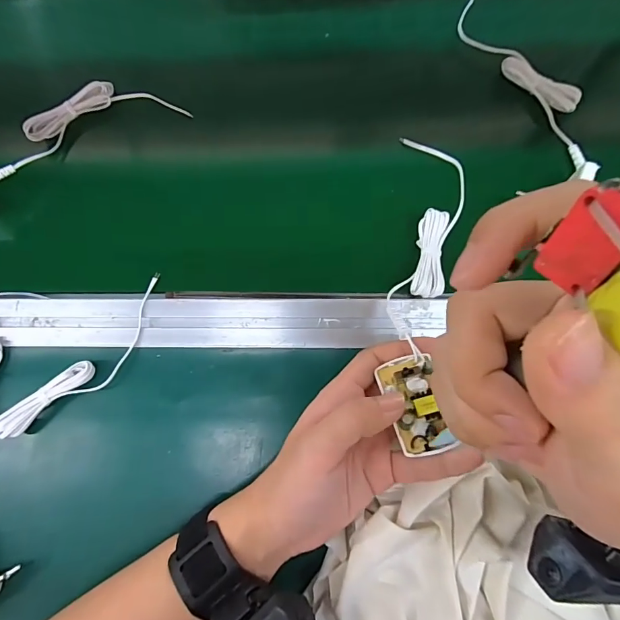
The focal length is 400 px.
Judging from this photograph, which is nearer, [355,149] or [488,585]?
[488,585]

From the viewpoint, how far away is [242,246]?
1.626ft

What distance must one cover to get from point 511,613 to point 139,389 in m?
0.28

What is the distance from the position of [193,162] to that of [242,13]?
18.9cm

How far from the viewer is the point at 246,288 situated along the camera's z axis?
0.50 meters

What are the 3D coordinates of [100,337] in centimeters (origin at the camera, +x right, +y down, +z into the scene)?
(-17.1, 2.2, 31.9)

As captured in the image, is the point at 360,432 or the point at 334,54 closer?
the point at 360,432

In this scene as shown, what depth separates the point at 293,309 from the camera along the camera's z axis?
337mm

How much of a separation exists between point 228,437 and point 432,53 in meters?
0.48

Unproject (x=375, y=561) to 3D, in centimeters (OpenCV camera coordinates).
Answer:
(3.9, 15.3, 26.4)

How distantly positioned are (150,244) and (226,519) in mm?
296

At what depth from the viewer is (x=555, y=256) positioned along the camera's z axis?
115 millimetres

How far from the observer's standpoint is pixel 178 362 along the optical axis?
12.60 inches

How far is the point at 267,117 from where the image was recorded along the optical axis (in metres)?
0.50

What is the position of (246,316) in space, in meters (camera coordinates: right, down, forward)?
(-0.054, 0.004, 0.330)

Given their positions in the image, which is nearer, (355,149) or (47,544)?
(47,544)

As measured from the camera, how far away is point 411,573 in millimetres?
271

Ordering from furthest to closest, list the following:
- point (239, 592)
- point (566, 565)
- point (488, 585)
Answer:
point (488, 585) → point (239, 592) → point (566, 565)

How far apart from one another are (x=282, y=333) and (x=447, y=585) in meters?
0.19

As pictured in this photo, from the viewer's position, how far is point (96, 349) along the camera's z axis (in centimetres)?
31.2

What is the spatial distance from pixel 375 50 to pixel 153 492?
0.53 meters

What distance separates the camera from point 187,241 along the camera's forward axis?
45.5cm

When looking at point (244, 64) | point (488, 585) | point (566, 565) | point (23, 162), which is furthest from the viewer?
point (244, 64)
